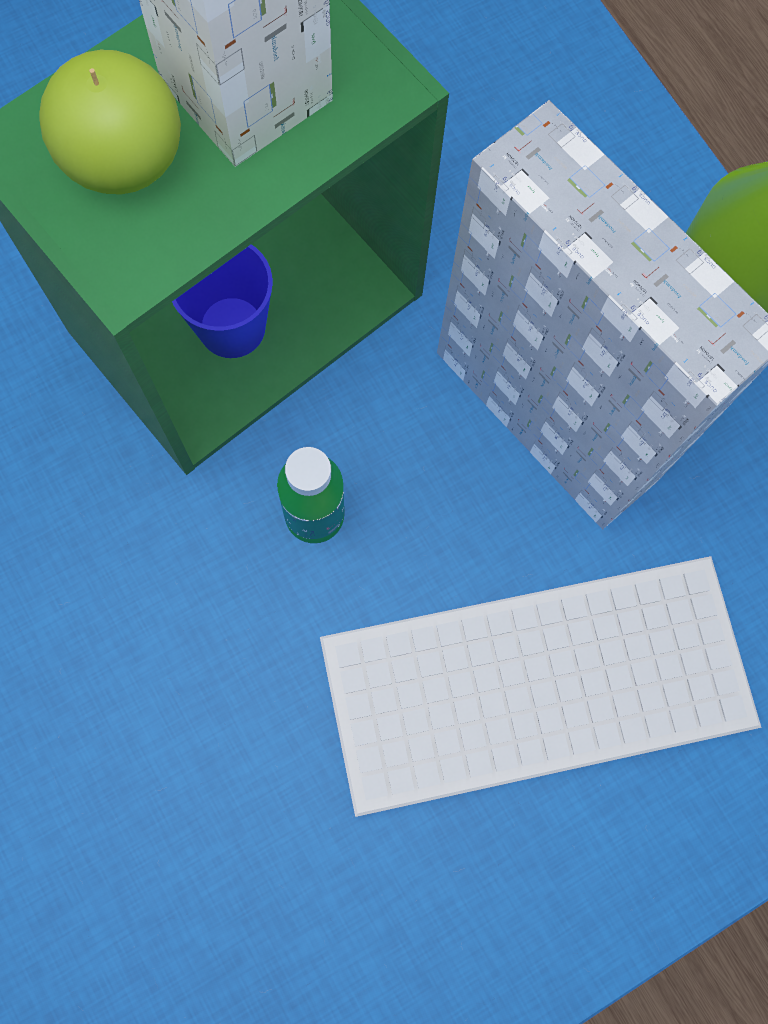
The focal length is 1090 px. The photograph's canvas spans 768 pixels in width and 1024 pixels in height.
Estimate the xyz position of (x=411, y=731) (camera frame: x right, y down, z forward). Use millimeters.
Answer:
(20, 157, 779)

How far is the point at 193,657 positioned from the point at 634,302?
0.415 meters

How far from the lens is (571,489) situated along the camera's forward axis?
83.3 centimetres

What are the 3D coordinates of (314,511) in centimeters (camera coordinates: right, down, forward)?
(-4.8, 0.0, 74.6)

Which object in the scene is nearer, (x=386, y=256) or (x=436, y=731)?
(x=436, y=731)

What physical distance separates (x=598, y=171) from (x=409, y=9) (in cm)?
44.0

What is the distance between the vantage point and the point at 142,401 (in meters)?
0.719

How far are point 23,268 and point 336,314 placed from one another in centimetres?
25.7

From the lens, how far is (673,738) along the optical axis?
2.575 feet

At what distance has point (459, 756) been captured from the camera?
0.775m

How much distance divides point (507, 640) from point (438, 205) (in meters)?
0.369

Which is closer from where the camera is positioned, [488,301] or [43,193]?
[43,193]

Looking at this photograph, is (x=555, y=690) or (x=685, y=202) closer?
(x=555, y=690)

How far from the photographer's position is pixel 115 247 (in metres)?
0.601

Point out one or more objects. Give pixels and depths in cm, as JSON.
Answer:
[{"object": "bottle", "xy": [311, 495], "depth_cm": 72.8}, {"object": "box", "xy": [591, 316], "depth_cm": 61.9}]

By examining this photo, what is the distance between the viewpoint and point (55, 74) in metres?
0.563

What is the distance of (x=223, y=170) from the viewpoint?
0.615 meters

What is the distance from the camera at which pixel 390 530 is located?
2.735ft
